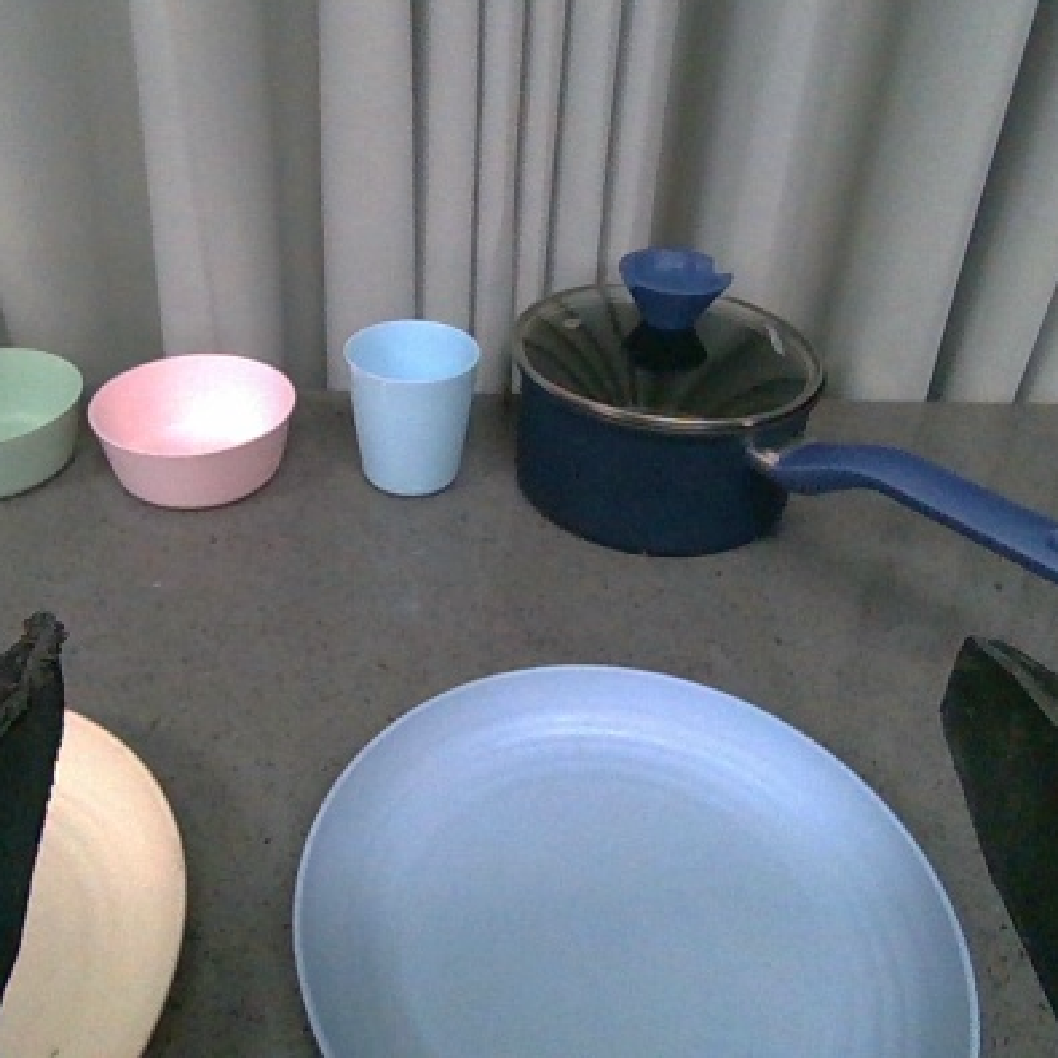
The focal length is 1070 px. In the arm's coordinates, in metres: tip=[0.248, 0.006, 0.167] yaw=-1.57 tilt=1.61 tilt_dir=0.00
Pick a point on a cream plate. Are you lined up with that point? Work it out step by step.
Cream plate: pixel (100, 858)
Where the gripper would land if lowered straight down: below the image
Gap right in the image ~ -0.125 m
Gap up in the image ~ 0.189 m
Image right, in the arm's axes = (cos(yaw), sin(yaw)) = (cos(-1.57), sin(-1.57)) = (0.001, -1.000)
Image up, in the arm's axes = (-sin(yaw), cos(yaw)) = (1.000, 0.001)
Move = gap right * image right + gap up * image up = -0.125 * (0.001, -1.000) + 0.189 * (1.000, 0.001) = (0.189, 0.125) m
New position = tip + move = (0.248, 0.006) + (0.189, 0.125) = (0.437, 0.131) m
Length of the move = sqrt(0.189**2 + 0.125**2) = 0.227 m
Lined up (within 0.02 m)? 0.227 >= 0.02, so no
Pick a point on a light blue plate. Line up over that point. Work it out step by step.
Light blue plate: pixel (622, 871)
Where the gripper would land if lowered straight down: below the image
Gap right in the image ~ 0.065 m
Gap up in the image ~ 0.196 m
Image right, in the arm's axes = (cos(yaw), sin(yaw)) = (cos(-1.57), sin(-1.57)) = (0.001, -1.000)
Image up, in the arm's axes = (-sin(yaw), cos(yaw)) = (1.000, 0.001)
Move = gap right * image right + gap up * image up = 0.065 * (0.001, -1.000) + 0.196 * (1.000, 0.001) = (0.196, -0.065) m
New position = tip + move = (0.248, 0.006) + (0.196, -0.065) = (0.444, -0.059) m
Length of the move = sqrt(0.196**2 + (-0.065)**2) = 0.206 m
Lined up to begin with (within 0.02 m)? 0.206 >= 0.02, so no
